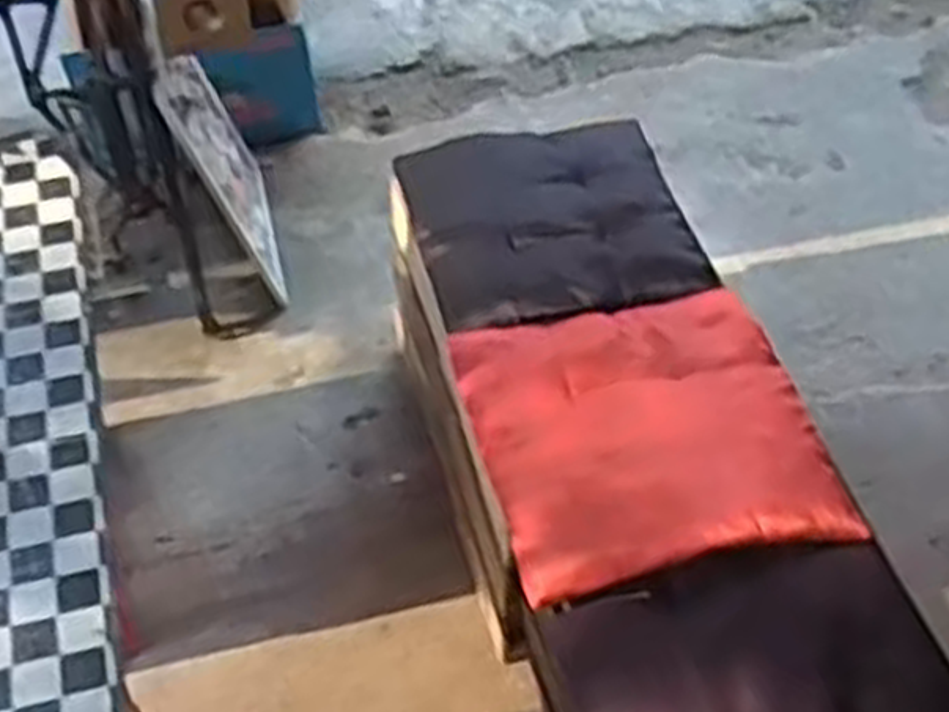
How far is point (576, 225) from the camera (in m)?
1.607
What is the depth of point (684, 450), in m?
1.359
